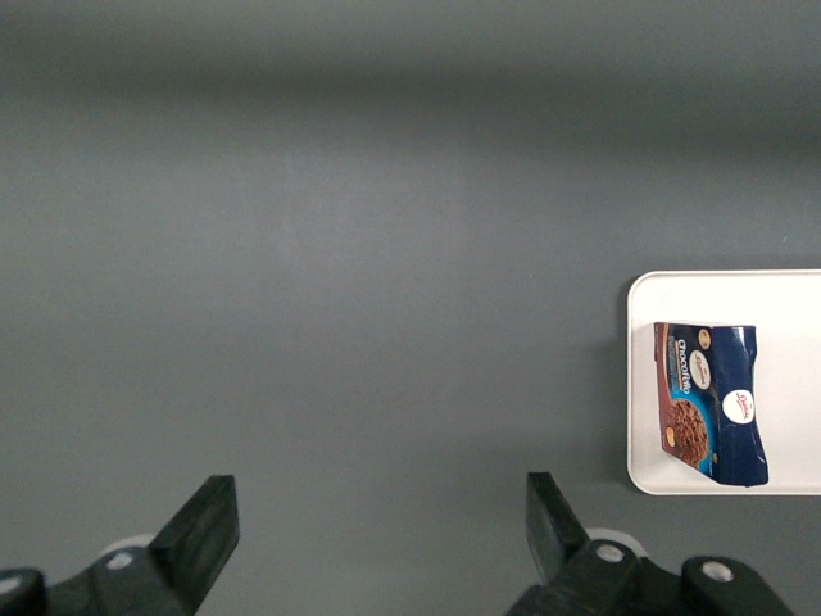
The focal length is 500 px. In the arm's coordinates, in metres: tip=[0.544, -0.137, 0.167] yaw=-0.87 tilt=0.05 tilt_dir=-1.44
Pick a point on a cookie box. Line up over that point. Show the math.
Cookie box: at (712, 403)
Going straight down, the gripper lands at: (385, 310)
Gap right in the image: about 0.225 m
Gap up in the image: about -0.045 m
Image right, in the arm's axes = (cos(yaw), sin(yaw)) = (cos(-0.87), sin(-0.87)) = (0.645, -0.764)
Image up, in the arm's axes = (-sin(yaw), cos(yaw)) = (0.764, 0.645)
Move = gap right * image right + gap up * image up = 0.225 * (0.645, -0.764) + (-0.045) * (0.764, 0.645) = (0.111, -0.201) m
New position = tip + move = (0.544, -0.137) + (0.111, -0.201) = (0.655, -0.338) m
Distance to move = sqrt(0.111^2 + (-0.201)^2) = 0.230 m
Lined up to begin with (within 0.02 m)? 0.230 >= 0.02, so no
